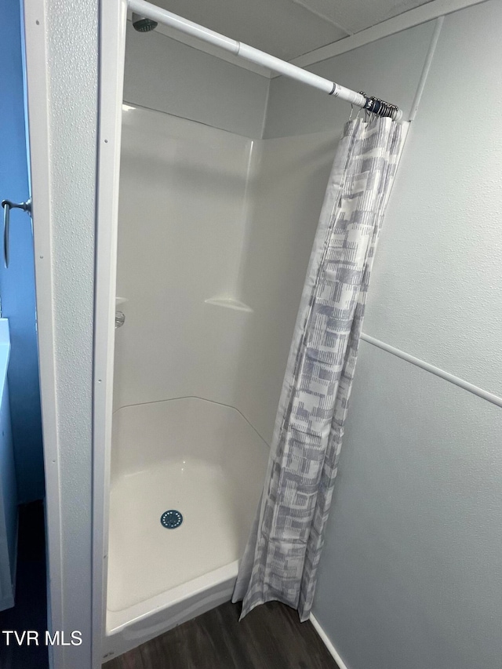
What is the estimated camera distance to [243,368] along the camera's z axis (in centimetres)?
190

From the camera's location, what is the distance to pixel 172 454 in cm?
202

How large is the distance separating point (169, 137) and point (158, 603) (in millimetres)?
1759

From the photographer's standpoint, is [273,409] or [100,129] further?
[273,409]

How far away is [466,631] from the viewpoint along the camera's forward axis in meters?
0.90

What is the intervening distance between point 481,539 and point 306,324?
687 millimetres

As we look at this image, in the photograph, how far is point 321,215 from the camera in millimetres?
1108

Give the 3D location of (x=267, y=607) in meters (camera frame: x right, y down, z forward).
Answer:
(0.06, 1.06, 1.44)

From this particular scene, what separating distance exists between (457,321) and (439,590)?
70cm

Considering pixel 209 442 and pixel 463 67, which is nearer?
pixel 463 67

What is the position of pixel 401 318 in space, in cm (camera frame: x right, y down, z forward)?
(42, -4, 105)

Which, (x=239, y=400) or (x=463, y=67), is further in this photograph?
(x=239, y=400)

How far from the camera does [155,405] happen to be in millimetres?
1898

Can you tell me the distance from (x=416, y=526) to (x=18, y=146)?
174cm

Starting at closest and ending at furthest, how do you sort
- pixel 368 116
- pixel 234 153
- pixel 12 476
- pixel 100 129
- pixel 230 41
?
1. pixel 100 129
2. pixel 230 41
3. pixel 368 116
4. pixel 12 476
5. pixel 234 153

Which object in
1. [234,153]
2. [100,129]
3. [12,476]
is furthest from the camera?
[234,153]

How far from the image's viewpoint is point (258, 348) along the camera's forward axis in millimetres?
1797

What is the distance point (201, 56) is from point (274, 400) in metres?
1.47

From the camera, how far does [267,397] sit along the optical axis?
5.63ft

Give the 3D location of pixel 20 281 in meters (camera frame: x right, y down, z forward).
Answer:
(-0.87, -0.20, 1.40)

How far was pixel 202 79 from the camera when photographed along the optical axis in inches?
61.0

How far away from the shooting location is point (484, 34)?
2.81 ft

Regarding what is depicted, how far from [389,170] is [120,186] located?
107 cm
